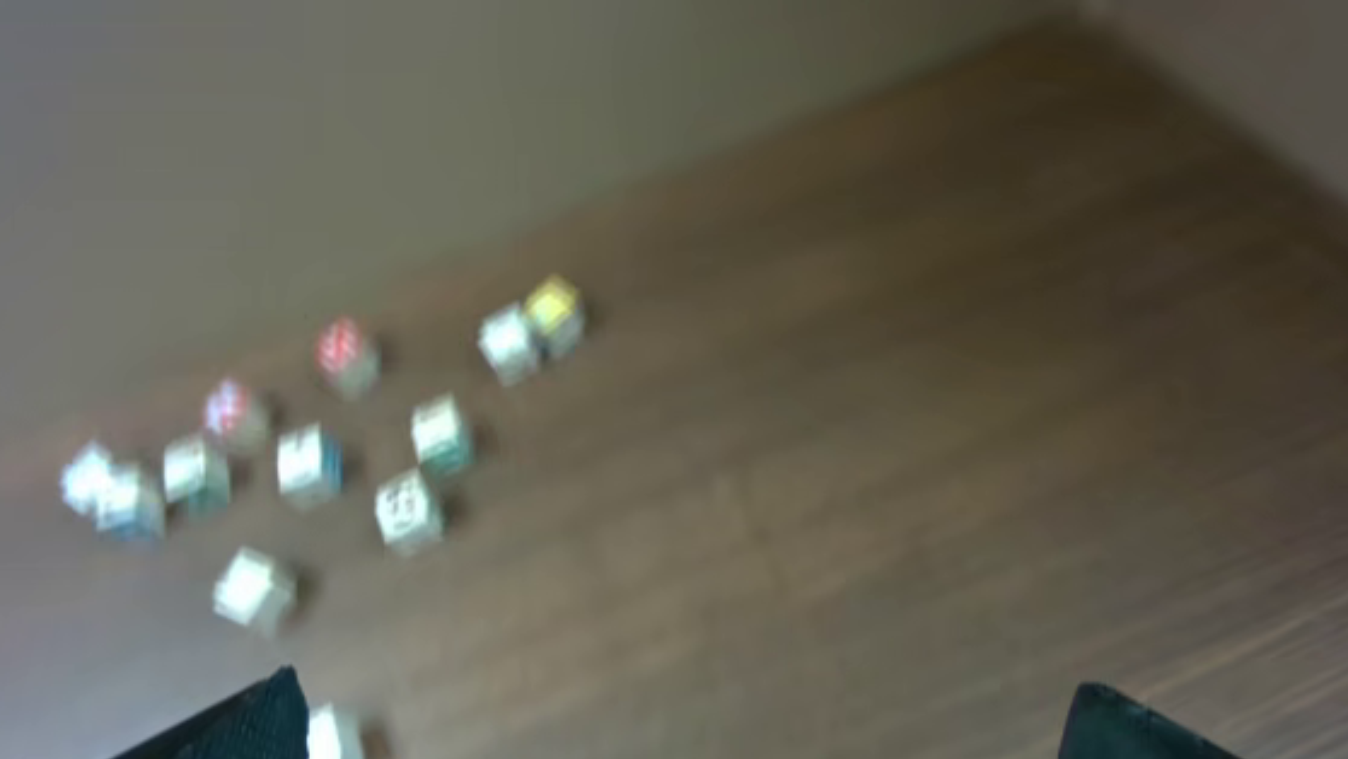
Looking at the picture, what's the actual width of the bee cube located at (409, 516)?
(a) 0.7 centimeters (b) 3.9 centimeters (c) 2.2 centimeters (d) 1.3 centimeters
(b)
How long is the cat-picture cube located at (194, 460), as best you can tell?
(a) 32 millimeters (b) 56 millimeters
(b)
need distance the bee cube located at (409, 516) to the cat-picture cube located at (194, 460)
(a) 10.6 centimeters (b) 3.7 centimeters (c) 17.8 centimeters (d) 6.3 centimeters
(c)
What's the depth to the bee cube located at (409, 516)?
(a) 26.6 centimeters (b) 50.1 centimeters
(b)
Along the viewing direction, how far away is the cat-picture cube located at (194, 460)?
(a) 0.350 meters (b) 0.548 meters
(b)
